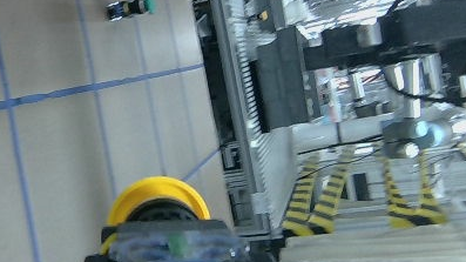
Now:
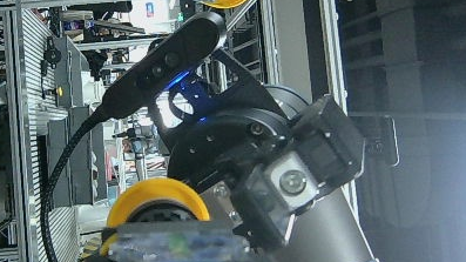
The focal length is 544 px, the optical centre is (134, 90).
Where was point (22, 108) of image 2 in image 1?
[231, 37]
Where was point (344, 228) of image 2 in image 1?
out of view
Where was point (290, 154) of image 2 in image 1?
out of view
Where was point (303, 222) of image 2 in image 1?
out of view
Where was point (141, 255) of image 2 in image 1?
moved
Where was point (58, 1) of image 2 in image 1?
out of view
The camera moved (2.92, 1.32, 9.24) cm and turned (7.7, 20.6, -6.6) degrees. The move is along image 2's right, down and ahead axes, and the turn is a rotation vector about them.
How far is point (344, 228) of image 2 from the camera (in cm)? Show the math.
Match in image 1: out of view, so can't triangulate
Depth ≈ 40.6 cm
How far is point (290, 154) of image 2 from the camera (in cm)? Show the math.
Match in image 1: out of view, so can't triangulate
Depth ≈ 23.3 cm
